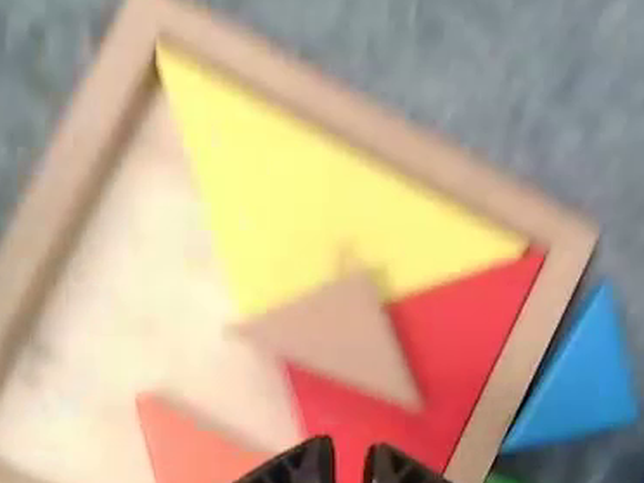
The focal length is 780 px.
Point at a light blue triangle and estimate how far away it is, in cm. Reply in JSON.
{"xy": [577, 379], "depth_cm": 18.8}
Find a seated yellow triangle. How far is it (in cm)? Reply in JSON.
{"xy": [291, 201], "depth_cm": 18.5}
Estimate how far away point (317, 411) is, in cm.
18.3
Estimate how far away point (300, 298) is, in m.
0.183
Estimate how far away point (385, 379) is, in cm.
18.3
